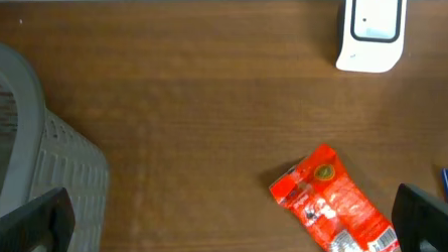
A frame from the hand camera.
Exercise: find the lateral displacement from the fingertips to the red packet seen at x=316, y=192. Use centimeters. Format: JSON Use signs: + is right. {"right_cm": 11.3}
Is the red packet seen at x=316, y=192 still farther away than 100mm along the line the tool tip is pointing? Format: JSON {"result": true}
